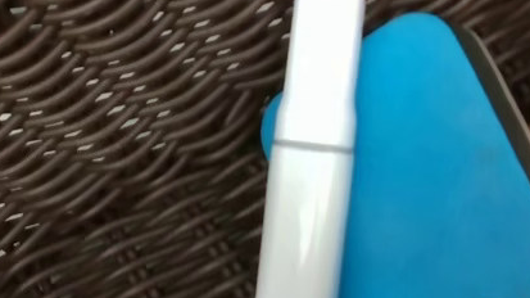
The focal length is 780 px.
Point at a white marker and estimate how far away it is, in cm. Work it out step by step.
Position in the image: (309, 219)
Opposite edges: (265, 203), (347, 212)
Apparent span = √((347 − 265)² + (212 − 203)²) = 82 px
True span ≈ 1.6 cm
Depth = focal length × true span / apparent span = 780 × 1.6 / 82 = 15.2 cm
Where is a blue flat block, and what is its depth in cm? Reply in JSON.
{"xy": [431, 219], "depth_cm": 14.8}
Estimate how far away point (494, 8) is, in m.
0.190
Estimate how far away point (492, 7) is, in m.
0.190
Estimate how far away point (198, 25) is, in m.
0.166
